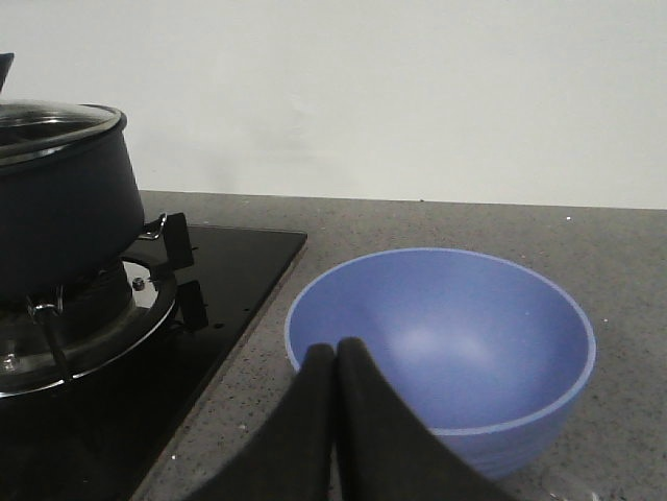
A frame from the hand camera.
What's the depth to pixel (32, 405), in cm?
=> 31.8 cm.
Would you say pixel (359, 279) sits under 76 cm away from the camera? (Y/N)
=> Y.
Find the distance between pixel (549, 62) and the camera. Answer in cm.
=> 48.8 cm.
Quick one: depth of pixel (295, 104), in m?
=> 0.566 m.
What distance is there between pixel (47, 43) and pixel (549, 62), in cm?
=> 55.7 cm.
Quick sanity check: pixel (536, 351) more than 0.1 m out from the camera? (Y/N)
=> Y.
